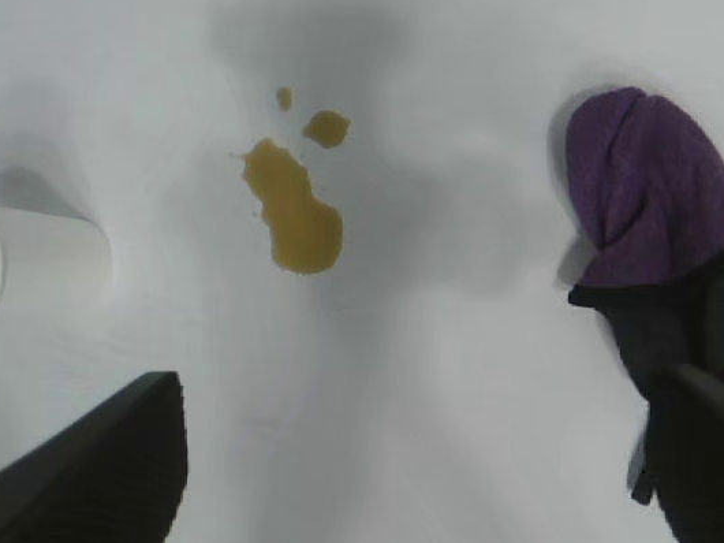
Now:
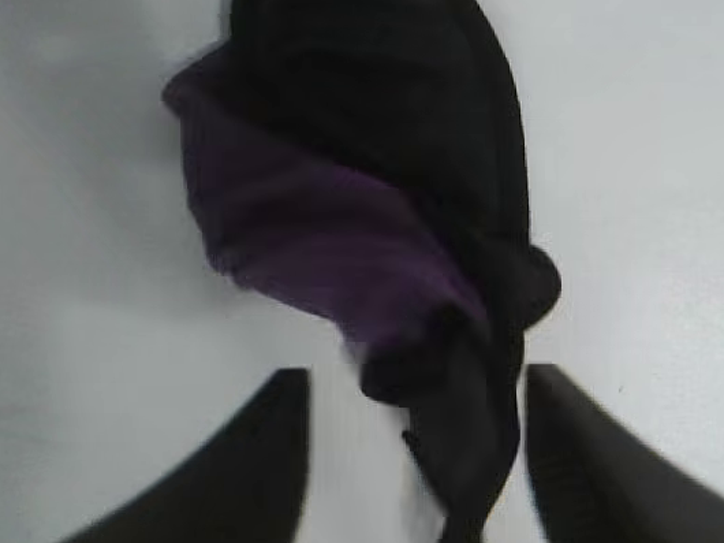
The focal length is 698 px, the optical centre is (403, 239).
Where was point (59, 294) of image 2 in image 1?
[294, 348]
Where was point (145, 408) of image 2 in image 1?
[341, 428]
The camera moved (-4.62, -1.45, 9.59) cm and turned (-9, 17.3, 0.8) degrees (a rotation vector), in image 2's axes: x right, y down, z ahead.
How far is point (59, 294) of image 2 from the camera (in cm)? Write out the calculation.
Match in image 1: (294, 348)
Lens distortion: small
With the camera's turn undone = (294, 348) rotated by (9, -17.3, -0.8) degrees = (64, 245)
Shift in y = 245 - 294 = -49 px
Pixels from centre = 245 - 239 = 6 px
Depth = (focal length * move down - pixels from centre * move ahead) / shift = (698 * (-1.45) - 6 * 9.59) / (-49) = (-1012.1 - 57.54) / (-49) = -1069.64 / (-49) = 21.8 cm
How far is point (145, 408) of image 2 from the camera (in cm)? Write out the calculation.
Match in image 1: (341, 428)
Lens distortion: small
With the camera's turn undone = (341, 428) rotated by (9, -17.3, -0.8) degrees = (123, 325)
Shift in y = 325 - 408 = -83 px
Pixels from centre = 325 - 239 = 86 px
Depth = (focal length * move down - pixels from centre * move ahead) / shift = (698 * (-1.45) - 86 * 9.59) / (-83) = (-1012.1 - 824.74) / (-83) = -1836.84 / (-83) = 22.1 cm
